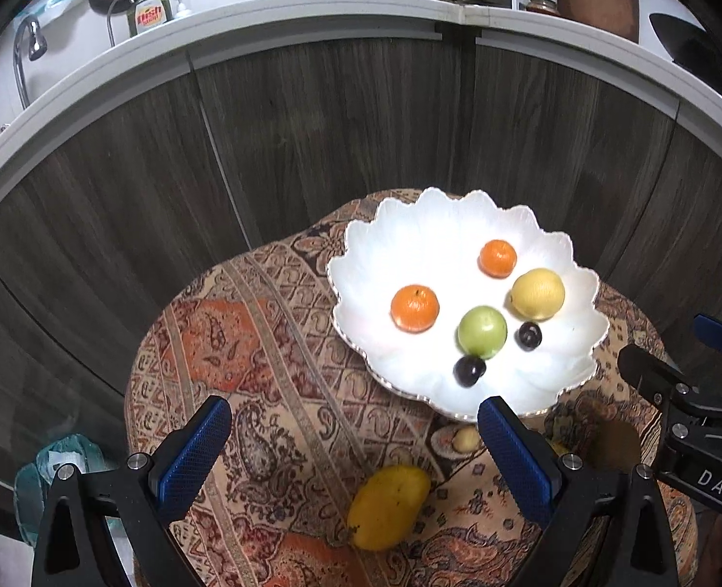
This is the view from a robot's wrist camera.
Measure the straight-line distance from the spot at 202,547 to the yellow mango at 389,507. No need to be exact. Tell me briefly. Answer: My estimate is 169 millimeters.
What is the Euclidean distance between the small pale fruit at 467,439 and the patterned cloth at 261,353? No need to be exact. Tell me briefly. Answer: It comes to 215 millimeters.
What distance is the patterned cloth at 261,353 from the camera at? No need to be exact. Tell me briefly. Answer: Looks like 295 millimeters.
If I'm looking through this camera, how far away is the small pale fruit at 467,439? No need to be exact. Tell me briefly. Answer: About 211 millimeters.
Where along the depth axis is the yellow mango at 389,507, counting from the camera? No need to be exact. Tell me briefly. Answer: Roughly 168 millimeters.
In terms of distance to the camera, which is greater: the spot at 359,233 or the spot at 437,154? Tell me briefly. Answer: I think the spot at 437,154.
